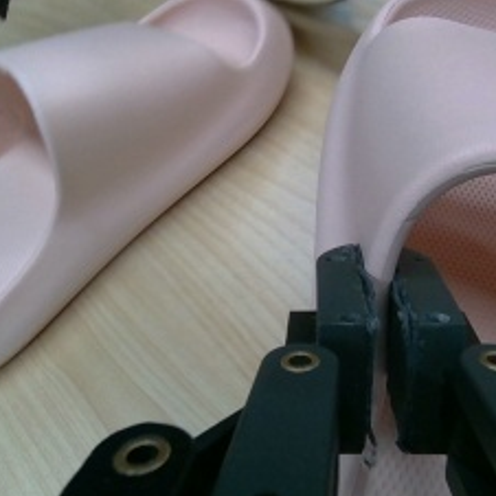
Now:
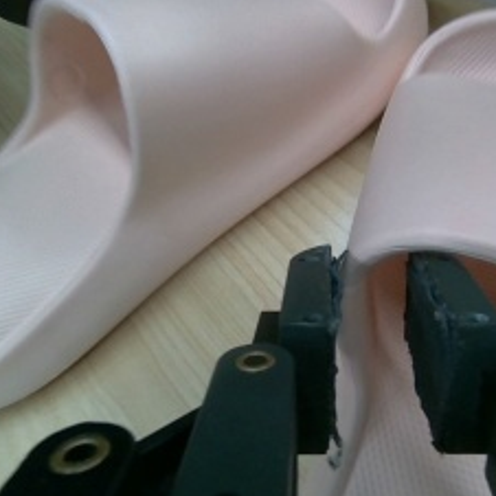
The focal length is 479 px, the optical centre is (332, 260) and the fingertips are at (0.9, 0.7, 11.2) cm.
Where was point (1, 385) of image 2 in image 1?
out of view
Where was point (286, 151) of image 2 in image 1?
[183, 159]
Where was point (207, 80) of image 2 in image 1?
[106, 110]
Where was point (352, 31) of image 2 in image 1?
[221, 63]
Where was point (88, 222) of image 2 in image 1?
[32, 231]
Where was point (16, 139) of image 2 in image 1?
out of view
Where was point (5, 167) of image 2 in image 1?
out of view
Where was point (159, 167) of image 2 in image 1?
[79, 179]
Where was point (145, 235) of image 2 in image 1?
[74, 234]
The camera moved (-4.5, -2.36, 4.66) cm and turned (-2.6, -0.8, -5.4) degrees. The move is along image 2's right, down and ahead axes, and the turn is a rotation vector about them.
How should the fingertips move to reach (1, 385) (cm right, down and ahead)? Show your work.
Same point in image 1: out of view, so can't triangulate
Depth ≈ 17.0 cm
Right of the camera ≈ -11.9 cm
Down from the camera ≈ 4.5 cm
From the fingertips = (right, down, depth) − fingertips = (-11.9, 4.5, 17.0) − (0.9, 0.7, 11.2) = (-12.8, 3.8, 5.8) cm
Between the fingers? no
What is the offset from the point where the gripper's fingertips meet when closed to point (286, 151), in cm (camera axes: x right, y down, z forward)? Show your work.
Same point in image 1: (183, 159)
Lens distortion: small
Corrected for the turn = (183, 159) rotated by (2.6, 0.8, 5.4) degrees = (200, 123)
Disparity in x = 200 − 286 = -86 px
Pixels from centre = 200 − 332 = -132 px
Depth = (focal length × move right − pixels from centre × move ahead) ÷ disparity = (479 × (-4.5) − (-132) × 4.66) ÷ (-86) = (-2155.5 − (-615.12)) ÷ (-86) = -1540.38 ÷ (-86) = 17.9 cm
Right of the camera = (x − centre x) × depth ÷ focal length = (286 − 332) × 17.9 ÷ 479 = -1.7 cm
Down from the camera = (y − centre y) × depth ÷ focal length = (151 − 260) × 17.9 ÷ 479 = -4.1 cm
From the fingertips = (right, down, depth) − fingertips = (-1.7, -4.1, 17.9) − (0.9, 0.7, 11.2) = (-2.6, -4.8, 6.7) cm
Between the fingers? no
